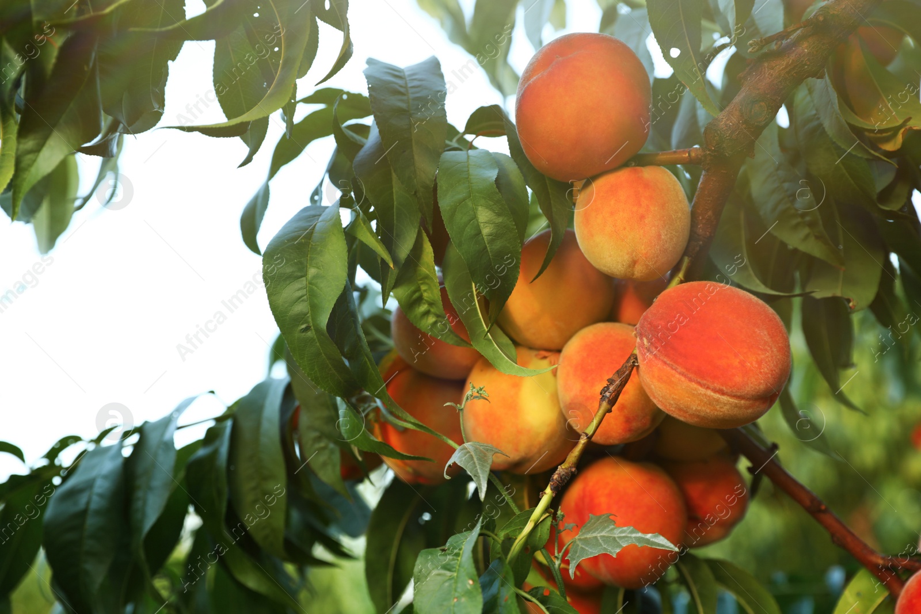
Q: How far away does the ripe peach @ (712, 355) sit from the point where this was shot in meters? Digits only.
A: 0.365
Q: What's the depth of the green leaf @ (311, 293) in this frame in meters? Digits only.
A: 0.361
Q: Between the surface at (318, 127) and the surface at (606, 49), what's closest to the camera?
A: surface at (606, 49)
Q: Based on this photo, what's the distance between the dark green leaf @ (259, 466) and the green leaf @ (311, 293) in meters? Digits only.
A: 0.192
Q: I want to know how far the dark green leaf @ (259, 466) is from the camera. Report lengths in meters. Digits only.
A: 0.509
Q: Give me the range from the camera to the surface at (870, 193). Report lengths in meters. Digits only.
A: 0.422
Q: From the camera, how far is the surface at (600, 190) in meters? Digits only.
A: 0.405
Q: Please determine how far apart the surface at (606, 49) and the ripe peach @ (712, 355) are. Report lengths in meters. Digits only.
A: 0.160
